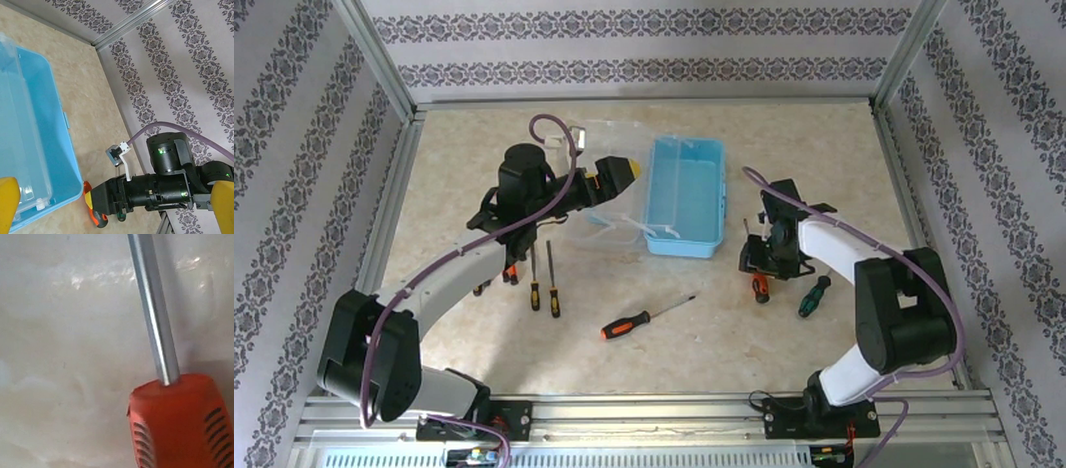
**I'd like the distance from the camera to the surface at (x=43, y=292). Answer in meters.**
0.101 m.

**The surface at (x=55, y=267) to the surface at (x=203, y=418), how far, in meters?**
0.050 m.

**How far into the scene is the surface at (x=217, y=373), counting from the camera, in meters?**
0.092 m.

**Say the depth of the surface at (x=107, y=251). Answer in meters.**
0.092 m.

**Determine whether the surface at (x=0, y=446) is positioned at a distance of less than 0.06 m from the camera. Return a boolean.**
False

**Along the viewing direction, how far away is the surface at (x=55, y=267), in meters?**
0.098 m.

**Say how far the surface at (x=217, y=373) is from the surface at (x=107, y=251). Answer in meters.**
0.039 m.

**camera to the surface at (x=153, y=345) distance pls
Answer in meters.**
0.090 m.

